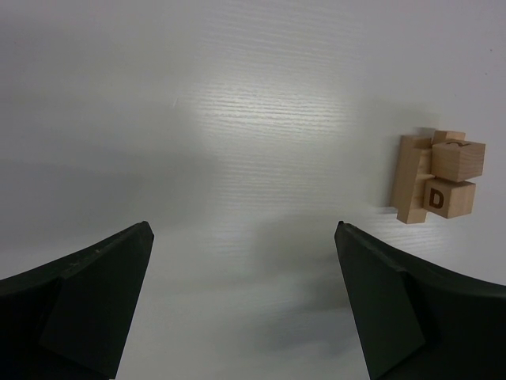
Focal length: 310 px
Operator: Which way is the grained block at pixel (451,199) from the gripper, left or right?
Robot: Right.
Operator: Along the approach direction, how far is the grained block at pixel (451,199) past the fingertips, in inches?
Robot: 3.4 in.
